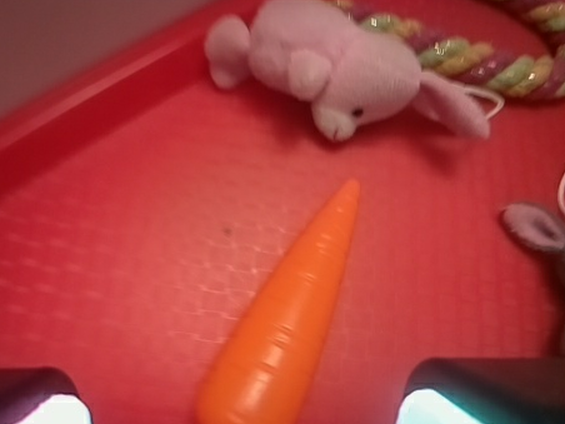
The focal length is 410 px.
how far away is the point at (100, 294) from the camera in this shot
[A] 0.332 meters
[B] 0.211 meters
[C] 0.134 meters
[C] 0.134 meters
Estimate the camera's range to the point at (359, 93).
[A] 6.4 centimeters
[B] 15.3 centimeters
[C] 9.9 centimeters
[B] 15.3 centimeters
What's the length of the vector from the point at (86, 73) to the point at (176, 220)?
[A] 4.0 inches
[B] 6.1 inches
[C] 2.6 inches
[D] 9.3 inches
[C] 2.6 inches
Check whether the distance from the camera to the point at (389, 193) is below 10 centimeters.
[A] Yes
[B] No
[B] No
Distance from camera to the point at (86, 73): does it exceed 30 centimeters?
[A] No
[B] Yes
[A] No
